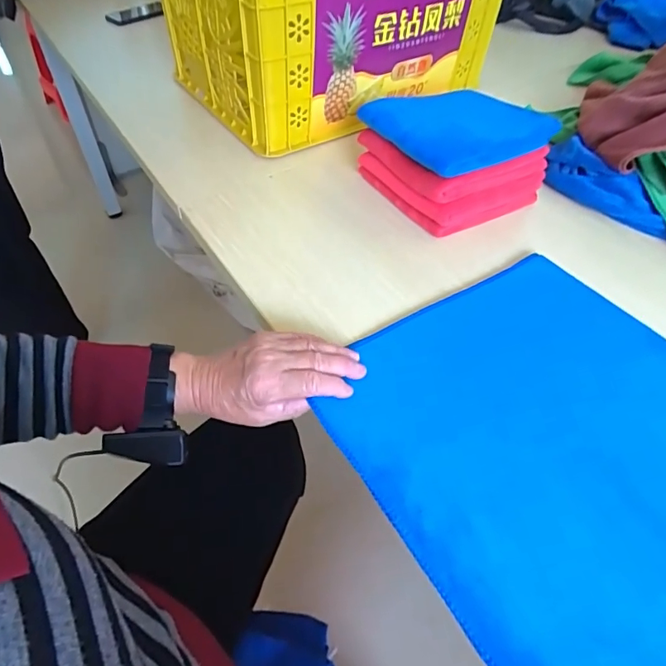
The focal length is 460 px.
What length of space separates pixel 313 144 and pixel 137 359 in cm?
45.9

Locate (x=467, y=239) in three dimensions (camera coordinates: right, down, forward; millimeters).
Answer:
(162, -116, 563)

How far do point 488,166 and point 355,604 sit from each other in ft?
3.046

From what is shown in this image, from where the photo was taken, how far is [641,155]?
1.919 feet

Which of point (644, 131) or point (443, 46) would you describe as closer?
point (644, 131)

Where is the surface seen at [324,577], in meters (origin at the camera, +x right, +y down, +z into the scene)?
(-0.023, 0.531, 1.083)

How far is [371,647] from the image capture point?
1002 mm

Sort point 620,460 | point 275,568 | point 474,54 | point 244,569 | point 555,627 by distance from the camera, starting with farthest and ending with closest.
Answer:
point 275,568, point 474,54, point 244,569, point 620,460, point 555,627

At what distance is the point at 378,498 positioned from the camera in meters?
0.363

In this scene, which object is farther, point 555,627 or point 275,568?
point 275,568

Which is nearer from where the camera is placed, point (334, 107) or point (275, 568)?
point (334, 107)

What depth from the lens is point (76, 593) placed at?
201 mm

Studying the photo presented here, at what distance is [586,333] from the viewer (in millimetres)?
461

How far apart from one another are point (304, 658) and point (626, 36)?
1.410 metres

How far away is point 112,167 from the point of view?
2.013m

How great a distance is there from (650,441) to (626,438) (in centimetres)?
1.8

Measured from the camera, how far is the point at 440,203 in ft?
1.722

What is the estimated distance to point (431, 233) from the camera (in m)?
0.562

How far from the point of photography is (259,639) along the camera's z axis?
503 mm

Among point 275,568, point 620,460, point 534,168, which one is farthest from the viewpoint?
point 275,568

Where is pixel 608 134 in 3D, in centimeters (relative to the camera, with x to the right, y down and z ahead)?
(37.9, -27.7, 64.2)

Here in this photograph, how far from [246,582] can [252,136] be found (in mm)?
630

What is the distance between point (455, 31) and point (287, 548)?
1107 millimetres
